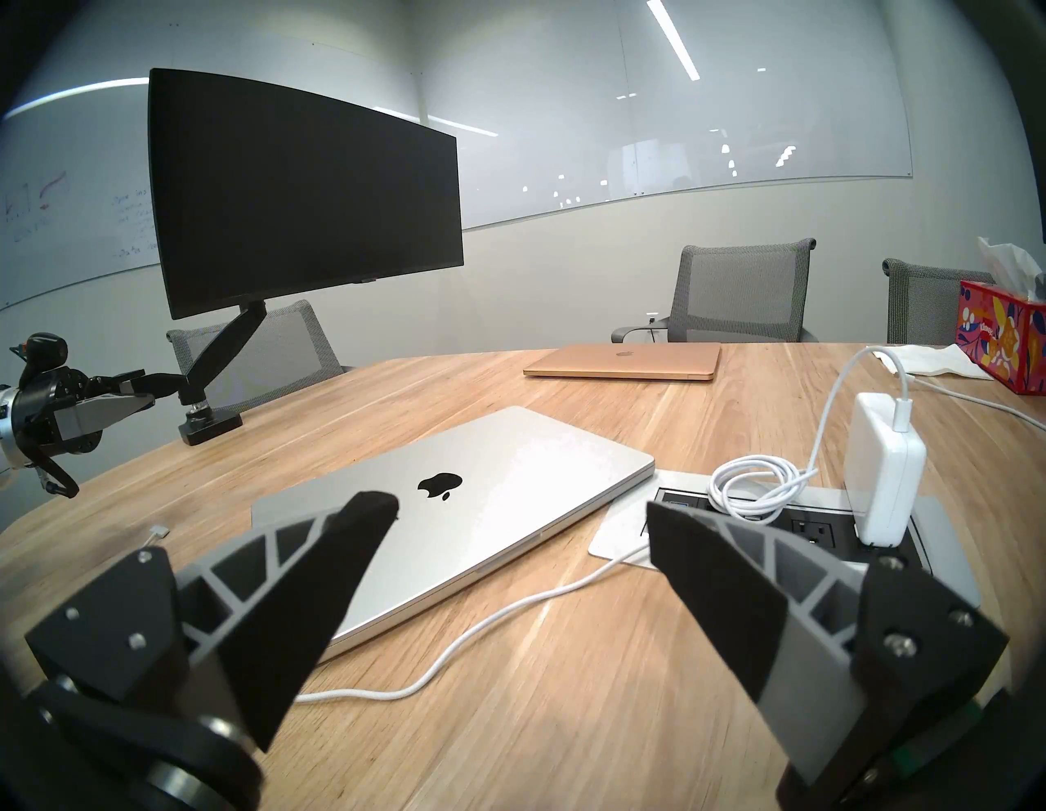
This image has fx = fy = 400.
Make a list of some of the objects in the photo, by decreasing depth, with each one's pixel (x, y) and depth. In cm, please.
- whiteboard: [585, 102], 214.4 cm
- gray mesh chair: [289, 352], 117.3 cm
- gray mesh chair: [754, 293], 113.5 cm
- black monitor: [260, 190], 61.3 cm
- rose gold laptop: [684, 361], 59.9 cm
- silver laptop: [474, 497], 31.6 cm
- white charging cable: [792, 480], 24.9 cm
- white power adapter: [885, 458], 19.1 cm

